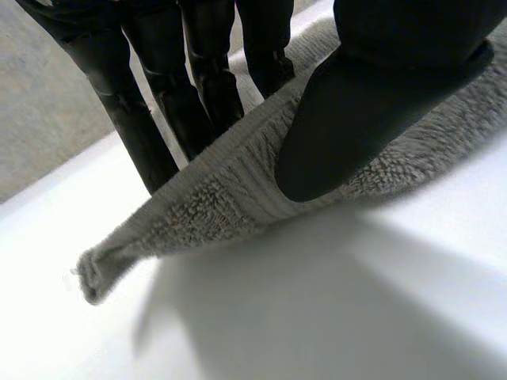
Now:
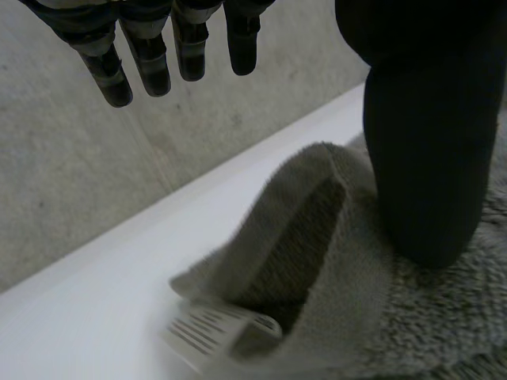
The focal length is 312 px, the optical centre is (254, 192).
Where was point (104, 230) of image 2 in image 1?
[100, 131]
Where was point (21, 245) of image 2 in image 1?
[21, 144]
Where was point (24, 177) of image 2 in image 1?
[11, 73]
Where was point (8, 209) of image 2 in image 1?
[1, 106]
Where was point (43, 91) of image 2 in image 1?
out of view
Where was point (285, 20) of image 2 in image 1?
out of view
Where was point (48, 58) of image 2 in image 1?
out of view
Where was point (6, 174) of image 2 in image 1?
out of view
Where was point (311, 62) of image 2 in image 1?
out of view
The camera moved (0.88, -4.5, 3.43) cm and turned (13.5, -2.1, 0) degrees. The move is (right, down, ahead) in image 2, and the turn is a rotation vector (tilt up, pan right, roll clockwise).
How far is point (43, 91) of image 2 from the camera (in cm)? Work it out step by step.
Match in image 1: out of view, so can't triangulate
Depth ~ 51.8 cm
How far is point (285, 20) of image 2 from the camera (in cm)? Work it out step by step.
Match in image 1: out of view, so can't triangulate
Depth ~ 70.1 cm
